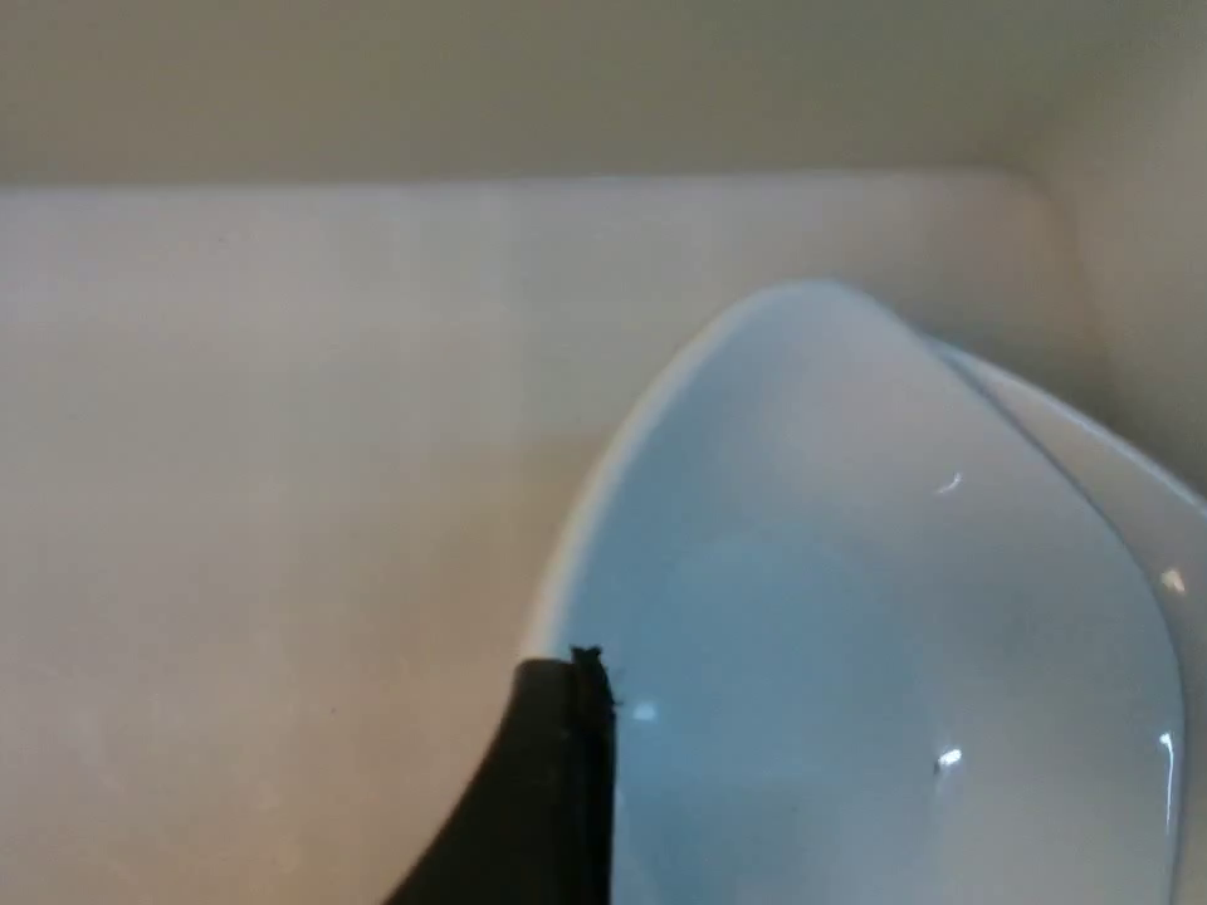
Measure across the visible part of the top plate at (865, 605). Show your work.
Real span: about 10.8 cm
Opposite edges: (557, 593), (1154, 593)
Span in the image = 1154 - 557 = 597 px
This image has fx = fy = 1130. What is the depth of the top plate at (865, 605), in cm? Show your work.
Depth = focal length * real span / span in the image = 1130 * 10.8 / 597 = 20.4 cm
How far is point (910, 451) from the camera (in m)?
0.213
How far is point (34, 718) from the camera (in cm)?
21.4
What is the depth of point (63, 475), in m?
0.228
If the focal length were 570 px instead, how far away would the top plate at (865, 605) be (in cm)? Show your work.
Depth = focal length * real span / span in the image = 570 * 10.8 / 597 = 10.3 cm
